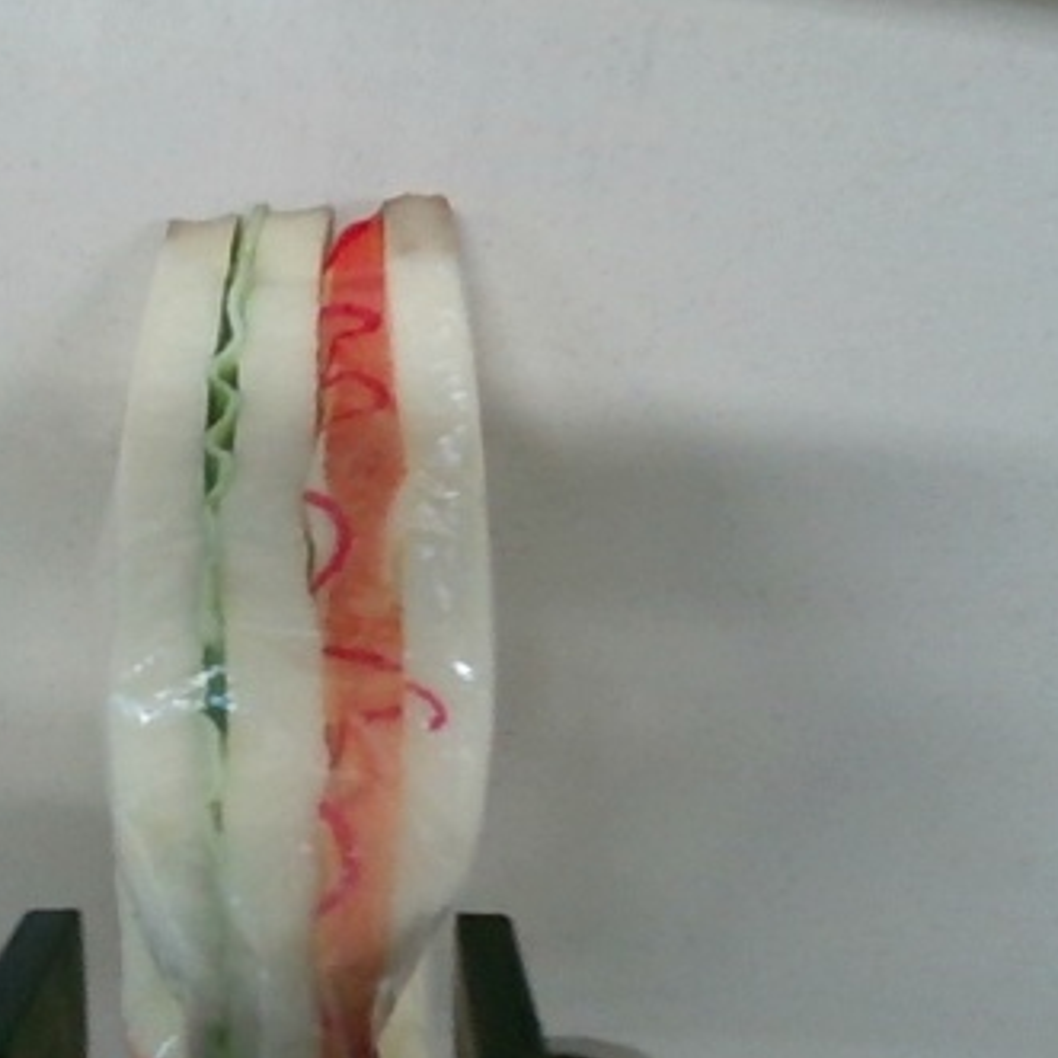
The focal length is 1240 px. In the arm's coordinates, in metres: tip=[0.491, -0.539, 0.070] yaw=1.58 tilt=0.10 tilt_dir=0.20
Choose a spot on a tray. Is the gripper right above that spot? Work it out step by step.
Tray: at (931, 270)
Going straight down, the gripper lands at: (274, 969)
Error right in the picture ≈ 0.108 m
Error up in the picture ≈ 0.087 m
Picture right, in the arm's axes = (cos(yaw), sin(yaw)) = (cos(1.58), sin(1.58)) = (-0.009, 1.000)
Picture up, in the arm's axes = (-sin(yaw), cos(yaw)) = (-1.000, -0.009)
Move = error right · picture right + error up · picture up = 0.108 · (-0.009, 1.000) + 0.087 · (-1.000, -0.009) = (-0.088, 0.107) m
New position = tip + move = (0.491, -0.539) + (-0.088, 0.107) = (0.403, -0.432) m
Distance to move = √((-0.088)² + 0.107²) = 0.139 m
Lined up (within 0.02 m)? 0.139 ≥ 0.02, so no
